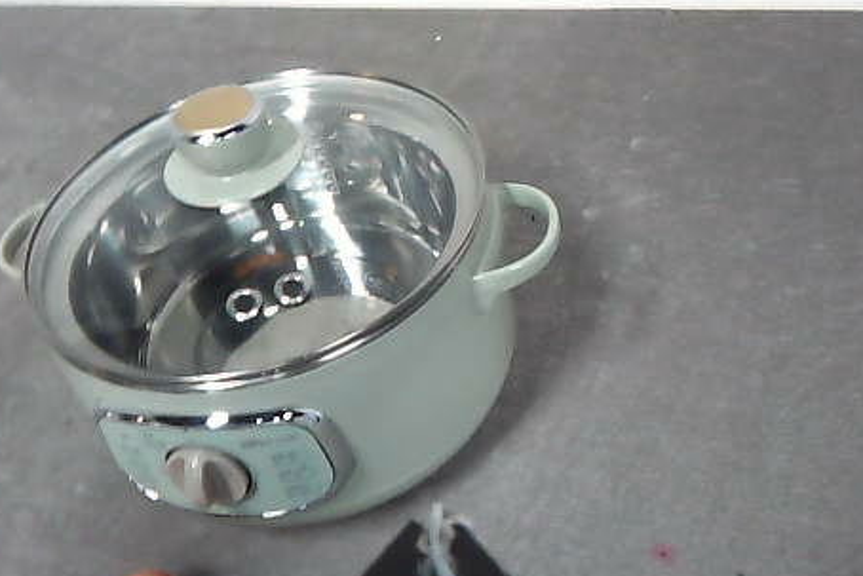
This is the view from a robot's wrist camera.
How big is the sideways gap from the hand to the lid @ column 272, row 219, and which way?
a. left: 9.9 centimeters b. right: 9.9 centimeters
a. left: 9.9 centimeters
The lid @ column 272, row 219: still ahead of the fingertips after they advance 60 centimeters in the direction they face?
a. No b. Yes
a. No
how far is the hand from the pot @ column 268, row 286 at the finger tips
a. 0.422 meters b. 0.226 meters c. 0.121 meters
a. 0.422 meters
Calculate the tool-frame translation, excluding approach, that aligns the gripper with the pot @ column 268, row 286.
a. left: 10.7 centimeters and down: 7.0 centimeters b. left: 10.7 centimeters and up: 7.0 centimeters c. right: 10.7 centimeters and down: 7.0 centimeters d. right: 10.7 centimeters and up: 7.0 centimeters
a. left: 10.7 centimeters and down: 7.0 centimeters
